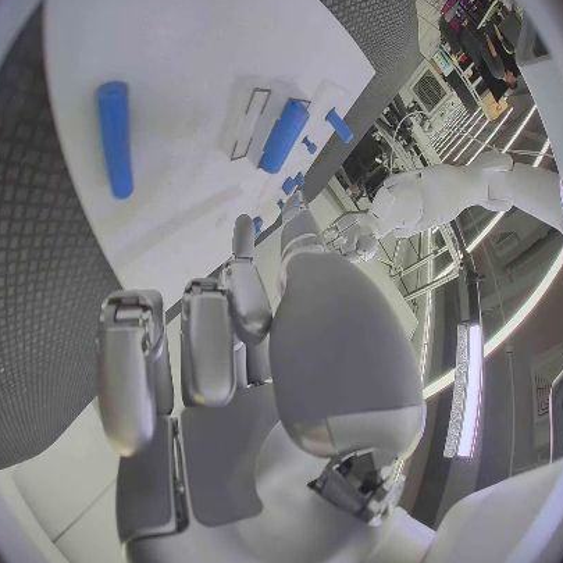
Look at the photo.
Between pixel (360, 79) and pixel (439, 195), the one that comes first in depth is pixel (360, 79).
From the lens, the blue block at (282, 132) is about 14.6 cm away.
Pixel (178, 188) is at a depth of 13.4 cm.
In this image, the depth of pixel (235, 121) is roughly 11.9 cm.
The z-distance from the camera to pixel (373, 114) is 42.6 cm.
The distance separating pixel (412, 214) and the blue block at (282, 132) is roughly 35.3 cm.
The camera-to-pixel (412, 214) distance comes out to 34.8 cm.
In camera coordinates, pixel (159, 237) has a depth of 15.8 cm.
